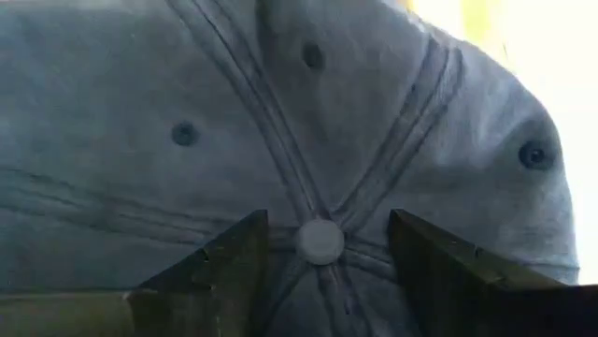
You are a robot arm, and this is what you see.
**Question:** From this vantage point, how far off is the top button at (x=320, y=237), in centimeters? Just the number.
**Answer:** 9.7

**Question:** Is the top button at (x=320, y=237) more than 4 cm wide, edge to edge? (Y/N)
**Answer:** N.

